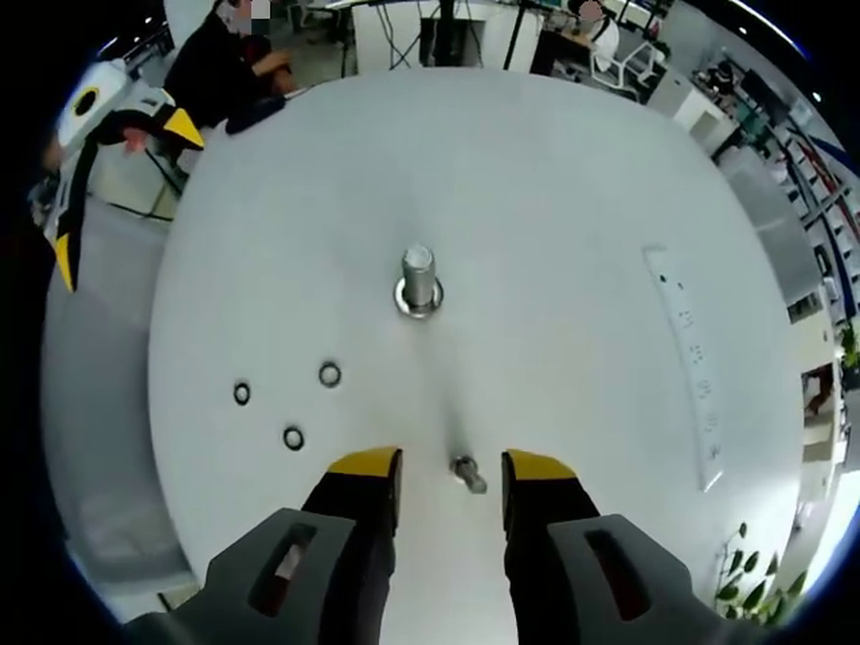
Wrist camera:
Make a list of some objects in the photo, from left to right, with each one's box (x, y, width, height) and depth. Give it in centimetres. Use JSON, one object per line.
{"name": "small metal bolt", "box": [234, 382, 17, 24], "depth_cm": 18.7}
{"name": "small metal bolt", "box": [282, 426, 23, 26], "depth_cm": 18.1}
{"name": "small metal bolt", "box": [318, 361, 23, 27], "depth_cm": 19.8}
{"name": "metal ring", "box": [394, 277, 49, 43], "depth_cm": 20.1}
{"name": "small metal bolt", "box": [394, 245, 49, 73], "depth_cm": 18.2}
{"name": "silver metal cylinder", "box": [402, 245, 33, 64], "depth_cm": 15.5}

